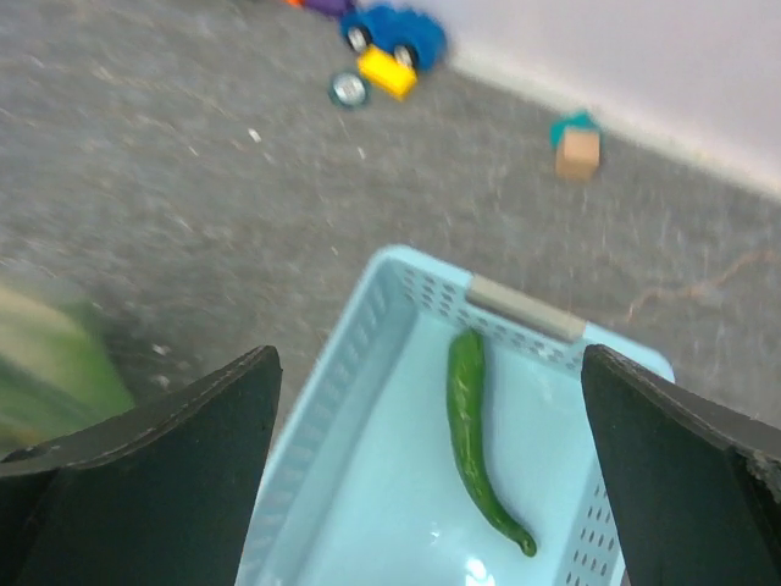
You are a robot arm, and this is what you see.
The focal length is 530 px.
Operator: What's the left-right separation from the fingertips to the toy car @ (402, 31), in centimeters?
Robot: 3.1 cm left
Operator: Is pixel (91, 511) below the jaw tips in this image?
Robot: yes
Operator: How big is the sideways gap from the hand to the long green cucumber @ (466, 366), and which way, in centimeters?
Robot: 2.3 cm right
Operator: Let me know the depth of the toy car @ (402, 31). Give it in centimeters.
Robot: about 48.2 cm
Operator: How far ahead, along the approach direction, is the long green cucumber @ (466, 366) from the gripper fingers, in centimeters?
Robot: about 11.8 cm
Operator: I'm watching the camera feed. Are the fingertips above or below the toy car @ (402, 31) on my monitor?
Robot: below
